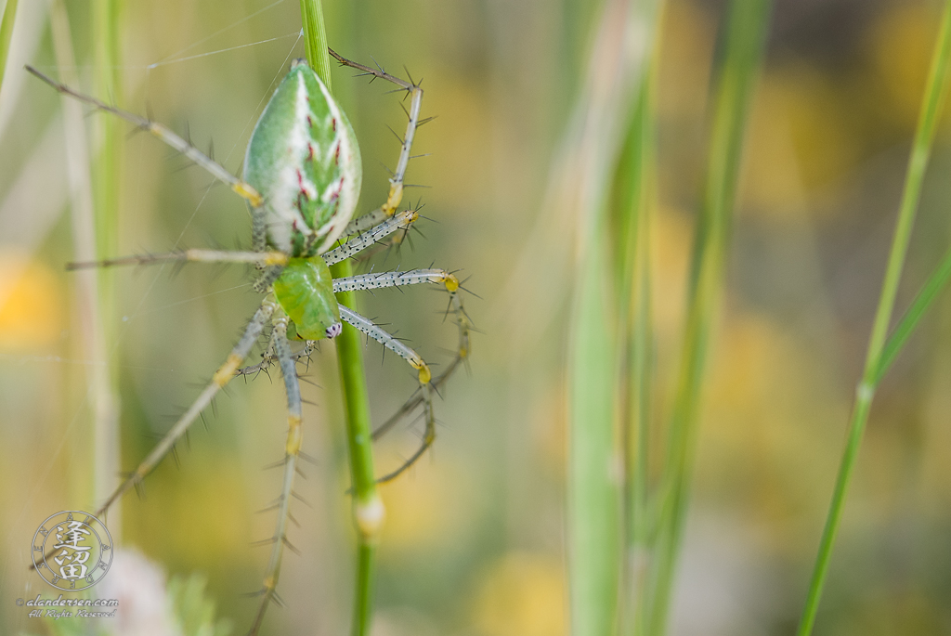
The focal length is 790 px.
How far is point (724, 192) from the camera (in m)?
0.075
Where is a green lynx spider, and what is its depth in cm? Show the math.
Location: (298, 260)
Edges: (254, 630), (303, 65)
Apparent size = √((303 − 254)² + (630 − 65)²) = 567 px
True size ≈ 4.3 cm
Distance from the camera = focal length × true size ÷ apparent size = 790 × 4.3 ÷ 567 = 6.0 cm
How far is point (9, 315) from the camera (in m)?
0.086
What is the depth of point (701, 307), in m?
0.075
